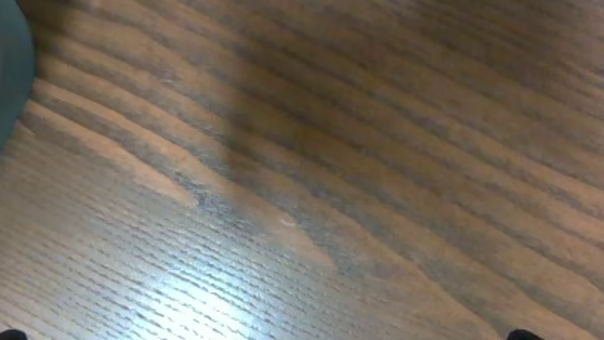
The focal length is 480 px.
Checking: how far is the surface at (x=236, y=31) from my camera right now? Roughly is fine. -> Somewhere near 8 in.
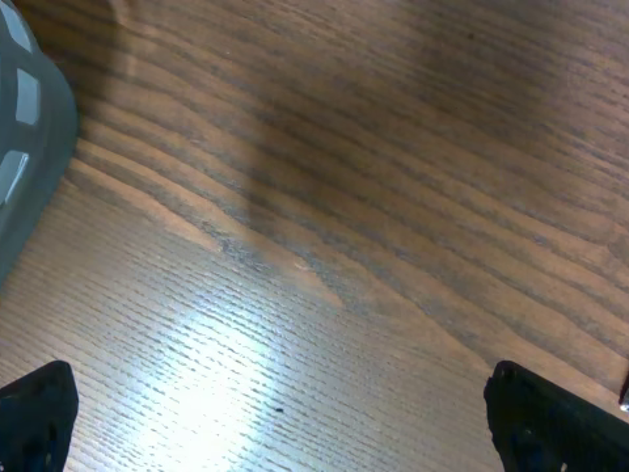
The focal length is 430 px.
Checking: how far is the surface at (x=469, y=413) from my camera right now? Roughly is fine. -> Somewhere near 8 in.
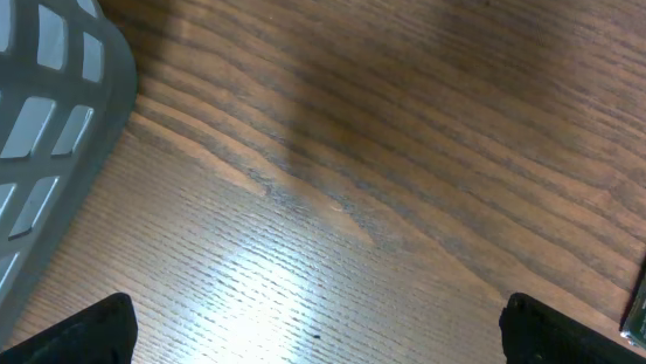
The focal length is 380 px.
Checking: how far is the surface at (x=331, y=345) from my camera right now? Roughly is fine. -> Somewhere near 8 in.
